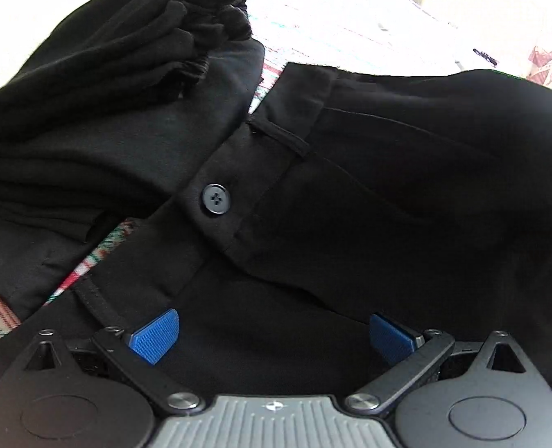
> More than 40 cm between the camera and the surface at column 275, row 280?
No.
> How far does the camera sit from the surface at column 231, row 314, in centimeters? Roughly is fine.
16 cm.
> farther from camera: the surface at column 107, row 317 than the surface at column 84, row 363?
Yes.
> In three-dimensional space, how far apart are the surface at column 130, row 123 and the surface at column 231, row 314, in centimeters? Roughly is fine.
13 cm.
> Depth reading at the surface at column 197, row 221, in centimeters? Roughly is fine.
17 cm.
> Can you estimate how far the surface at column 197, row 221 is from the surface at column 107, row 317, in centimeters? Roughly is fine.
7 cm.
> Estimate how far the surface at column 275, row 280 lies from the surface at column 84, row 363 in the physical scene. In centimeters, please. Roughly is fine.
11 cm.
